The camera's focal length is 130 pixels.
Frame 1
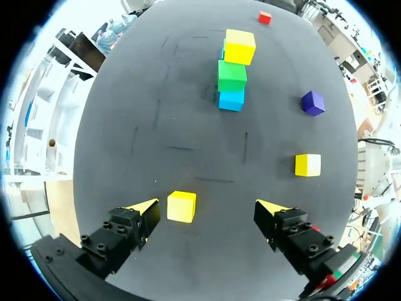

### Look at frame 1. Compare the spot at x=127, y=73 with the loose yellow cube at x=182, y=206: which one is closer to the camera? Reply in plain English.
The loose yellow cube at x=182, y=206.

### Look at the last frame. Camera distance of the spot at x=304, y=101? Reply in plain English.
Its depth is about 167mm.

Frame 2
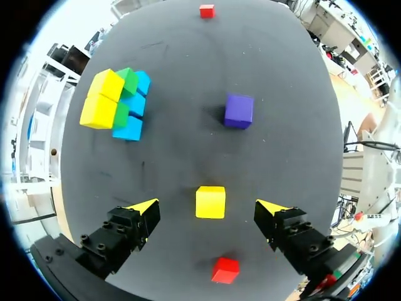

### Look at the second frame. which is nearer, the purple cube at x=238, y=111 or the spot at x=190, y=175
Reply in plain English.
That's the purple cube at x=238, y=111.

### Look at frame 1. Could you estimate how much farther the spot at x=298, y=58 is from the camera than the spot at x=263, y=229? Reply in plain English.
I'd say 97mm.

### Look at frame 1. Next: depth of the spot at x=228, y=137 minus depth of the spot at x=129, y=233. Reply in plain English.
122mm farther.

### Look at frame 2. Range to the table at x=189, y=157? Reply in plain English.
Approximately 164mm.

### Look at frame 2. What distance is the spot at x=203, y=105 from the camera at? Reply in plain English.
167mm.

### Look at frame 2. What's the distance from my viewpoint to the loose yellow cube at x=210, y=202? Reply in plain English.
Looks like 127mm.

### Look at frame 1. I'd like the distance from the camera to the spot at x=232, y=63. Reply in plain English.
Its depth is about 121mm.

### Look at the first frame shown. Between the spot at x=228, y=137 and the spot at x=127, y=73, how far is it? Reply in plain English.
Looks like 229mm.

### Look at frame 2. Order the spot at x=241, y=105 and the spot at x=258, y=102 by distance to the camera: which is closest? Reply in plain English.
The spot at x=241, y=105 is closer to the camera.

